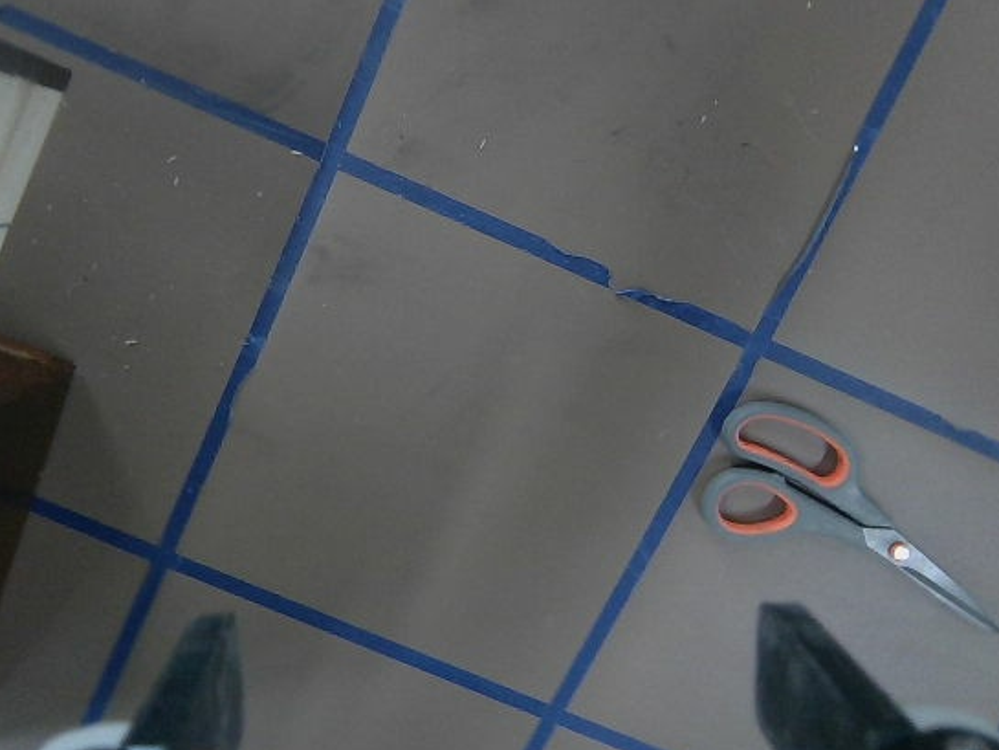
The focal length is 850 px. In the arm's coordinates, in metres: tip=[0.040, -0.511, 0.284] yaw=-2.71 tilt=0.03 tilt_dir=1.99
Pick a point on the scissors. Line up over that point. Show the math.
Scissors: at (818, 497)
Going straight down, the gripper lands at: (456, 356)
Error right in the image ≈ 0.192 m
Error up in the image ≈ -0.081 m
Image right, in the arm's axes = (cos(yaw), sin(yaw)) = (cos(-2.71), sin(-2.71)) = (-0.908, -0.418)
Image up, in the arm's axes = (-sin(yaw), cos(yaw)) = (0.418, -0.908)
Move = error right * image right + error up * image up = 0.192 * (-0.908, -0.418) + (-0.081) * (0.418, -0.908) = (-0.208, -0.007) m
Goal = tip + move = (0.040, -0.511) + (-0.208, -0.007) = (-0.168, -0.518) m
Length of the move = sqrt((-0.208)^2 + (-0.007)^2) = 0.208 m
Lined up before the move (within 0.02 m)? 0.208 >= 0.02, so no
